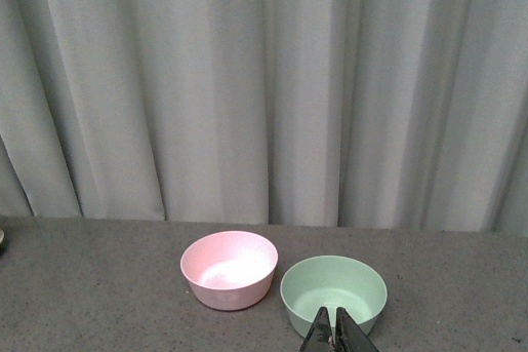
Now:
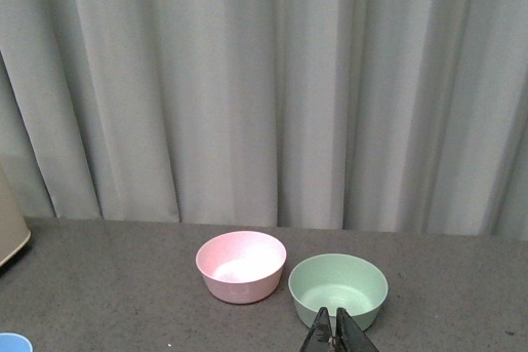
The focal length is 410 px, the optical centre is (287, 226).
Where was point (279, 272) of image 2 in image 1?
[270, 276]
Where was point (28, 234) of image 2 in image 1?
[1, 235]
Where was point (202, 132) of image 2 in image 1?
[186, 125]
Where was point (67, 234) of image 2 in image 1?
[44, 234]
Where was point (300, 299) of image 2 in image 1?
[293, 305]
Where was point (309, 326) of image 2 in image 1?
[303, 332]
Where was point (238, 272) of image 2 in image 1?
[226, 276]
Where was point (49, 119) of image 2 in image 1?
[20, 111]
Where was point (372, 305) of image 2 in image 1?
[370, 311]
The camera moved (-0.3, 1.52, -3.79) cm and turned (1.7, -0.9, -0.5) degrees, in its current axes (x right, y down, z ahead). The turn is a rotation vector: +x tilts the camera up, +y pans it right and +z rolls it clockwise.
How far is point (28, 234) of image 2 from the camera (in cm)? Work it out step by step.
Match in image 1: (1, 235)
Lens distortion: small
Corrected for the turn = (1, 235) rotated by (-1.7, 0.9, 0.5) degrees = (10, 245)
Parallax in x = 10 - 28 = -18 px
Pixels from centre = 10 - 287 = -277 px
Depth = (focal length × move right - pixels from centre × move ahead) / parallax = (410 × (-0.3) - (-277) × (-3.79)) / (-18) = (-123 - 1049.83) / (-18) = -1172.83 / (-18) = 65.2 cm
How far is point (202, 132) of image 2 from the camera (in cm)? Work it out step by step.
Match in image 1: (186, 125)
Lens distortion: small
Corrected for the turn = (186, 125) rotated by (-1.7, 0.9, 0.5) degrees = (194, 137)
Parallax in x = 194 - 202 = -8 px, too small to triangulate
Estimated depth ≈ 63.5 cm
